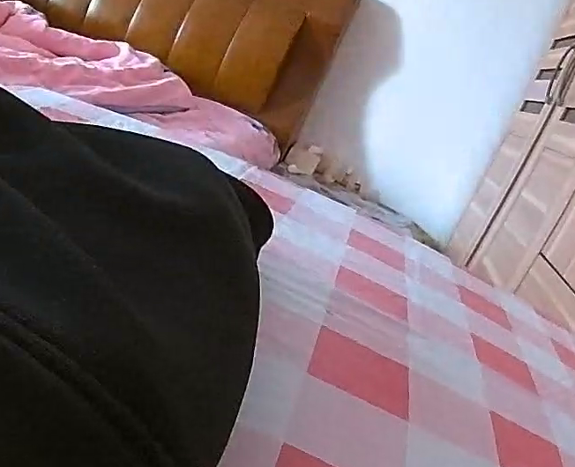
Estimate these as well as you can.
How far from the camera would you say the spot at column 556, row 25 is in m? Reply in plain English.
About 1.60 m.

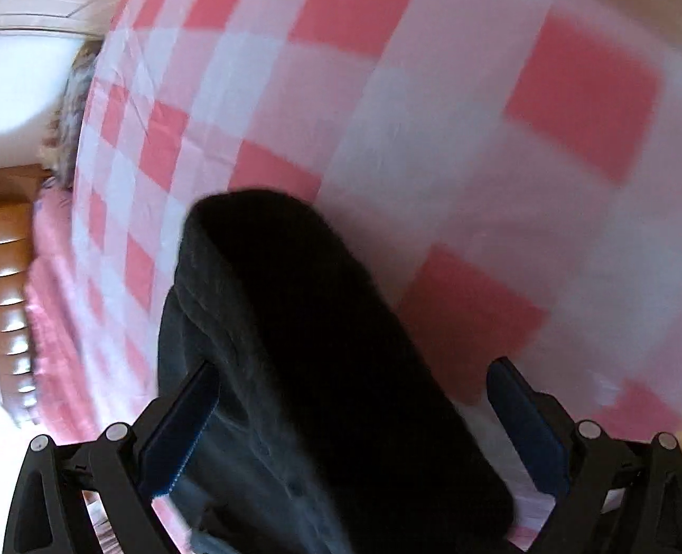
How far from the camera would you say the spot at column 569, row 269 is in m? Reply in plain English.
About 0.09 m.

